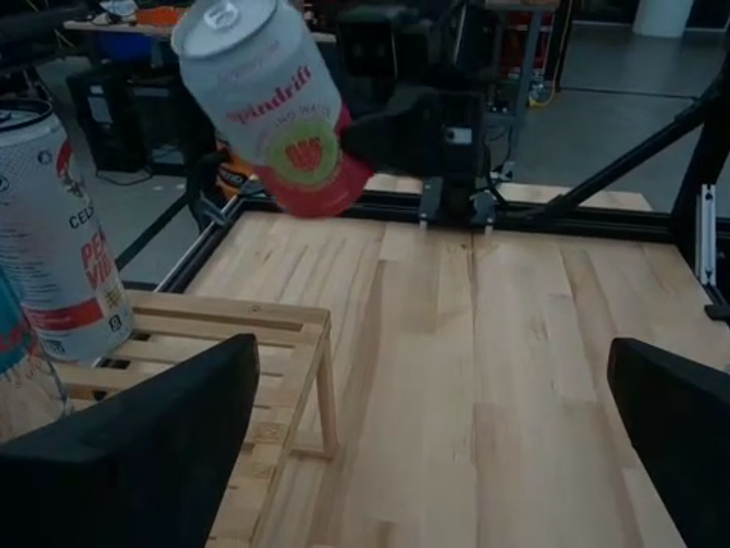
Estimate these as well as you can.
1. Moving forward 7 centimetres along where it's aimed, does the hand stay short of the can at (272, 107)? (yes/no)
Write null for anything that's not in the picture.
Yes
